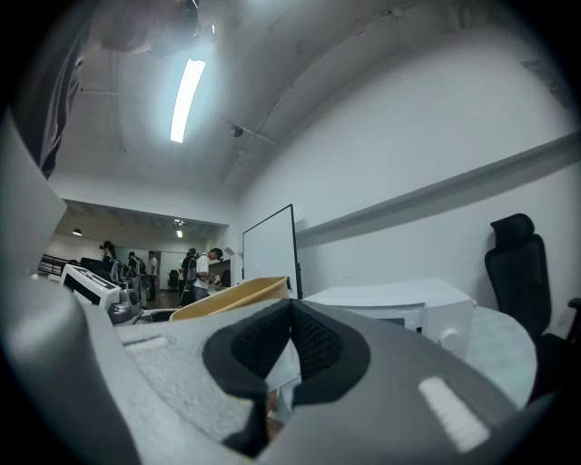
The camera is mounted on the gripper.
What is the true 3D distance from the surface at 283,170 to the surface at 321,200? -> 0.907m
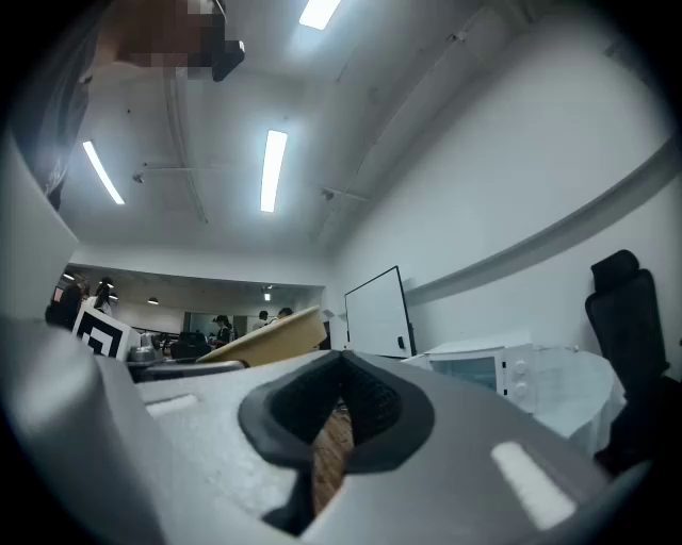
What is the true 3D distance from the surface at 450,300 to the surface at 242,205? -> 3.347m
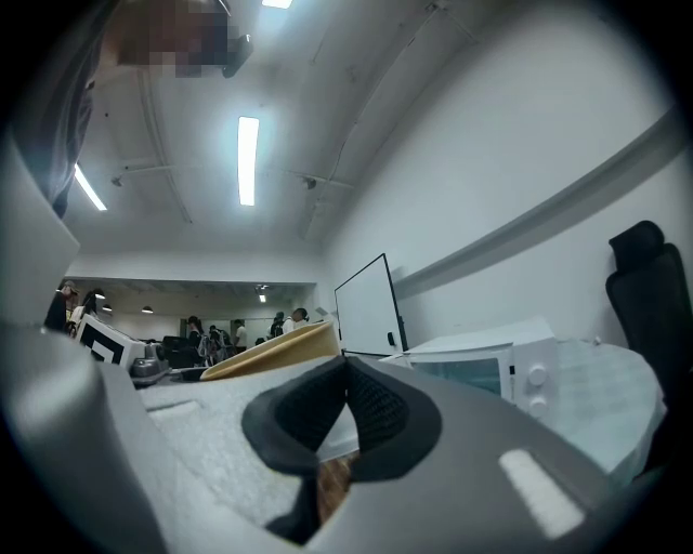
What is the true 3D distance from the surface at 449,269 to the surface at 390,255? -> 0.609m
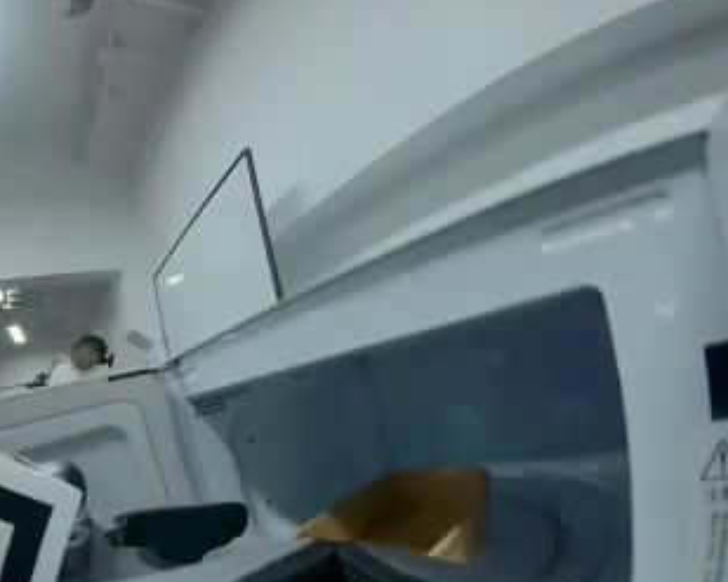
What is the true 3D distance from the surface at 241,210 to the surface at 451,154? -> 0.687m
